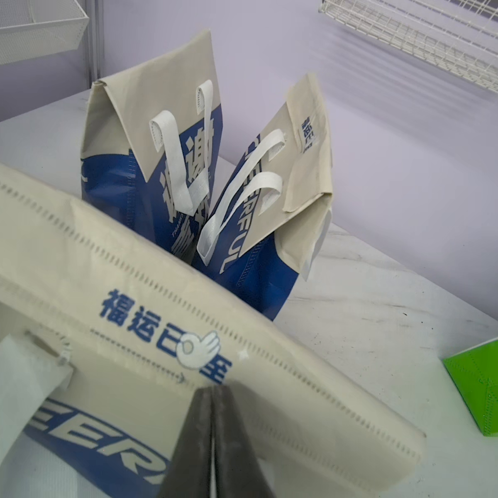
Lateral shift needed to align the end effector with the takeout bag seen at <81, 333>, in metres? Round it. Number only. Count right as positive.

-0.04

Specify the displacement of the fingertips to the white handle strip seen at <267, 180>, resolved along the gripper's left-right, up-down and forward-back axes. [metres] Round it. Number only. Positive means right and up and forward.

(0.04, 0.03, 0.16)

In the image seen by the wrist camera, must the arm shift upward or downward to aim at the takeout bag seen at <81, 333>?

up

